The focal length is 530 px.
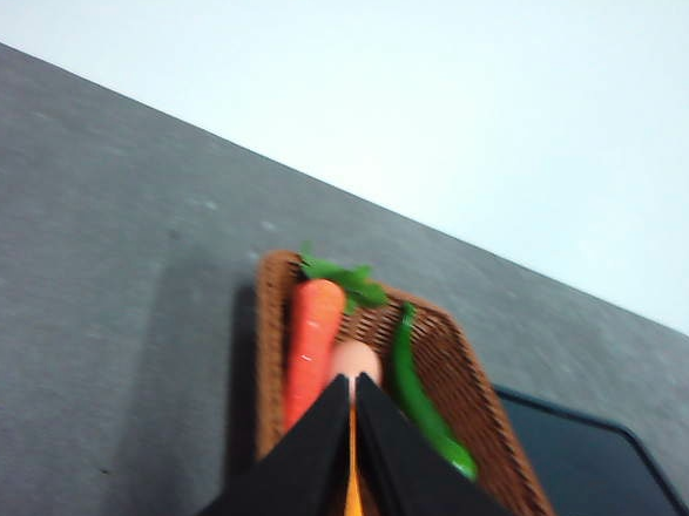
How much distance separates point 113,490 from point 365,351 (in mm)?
185

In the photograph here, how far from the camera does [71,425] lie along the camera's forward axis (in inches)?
11.70

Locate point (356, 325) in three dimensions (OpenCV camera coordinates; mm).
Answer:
(10, 59, 460)

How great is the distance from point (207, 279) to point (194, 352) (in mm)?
91

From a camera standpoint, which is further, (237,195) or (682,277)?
(682,277)

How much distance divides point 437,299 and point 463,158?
256 mm

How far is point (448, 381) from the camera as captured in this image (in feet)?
1.446

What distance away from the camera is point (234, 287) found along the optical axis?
0.471m

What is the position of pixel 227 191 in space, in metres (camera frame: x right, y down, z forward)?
(-0.134, -0.076, 0.614)

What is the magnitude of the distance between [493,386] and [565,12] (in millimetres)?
499

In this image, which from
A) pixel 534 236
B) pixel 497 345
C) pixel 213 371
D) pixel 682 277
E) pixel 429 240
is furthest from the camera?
pixel 682 277

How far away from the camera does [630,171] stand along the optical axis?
84.8 cm

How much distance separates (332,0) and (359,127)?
0.165 m

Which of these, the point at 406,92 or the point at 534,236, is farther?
the point at 534,236

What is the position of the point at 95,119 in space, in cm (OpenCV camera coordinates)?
(-27.6, -15.5, 60.0)

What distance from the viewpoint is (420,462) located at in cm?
8.2

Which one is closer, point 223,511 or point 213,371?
point 223,511

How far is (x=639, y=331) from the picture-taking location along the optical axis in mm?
953

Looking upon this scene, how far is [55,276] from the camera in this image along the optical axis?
0.381 m

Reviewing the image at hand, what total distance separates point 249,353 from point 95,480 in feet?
0.492

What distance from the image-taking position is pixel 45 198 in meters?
0.444

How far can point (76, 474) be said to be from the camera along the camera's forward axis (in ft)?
0.909

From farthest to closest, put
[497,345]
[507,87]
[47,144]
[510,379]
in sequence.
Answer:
[507,87] > [497,345] > [510,379] > [47,144]
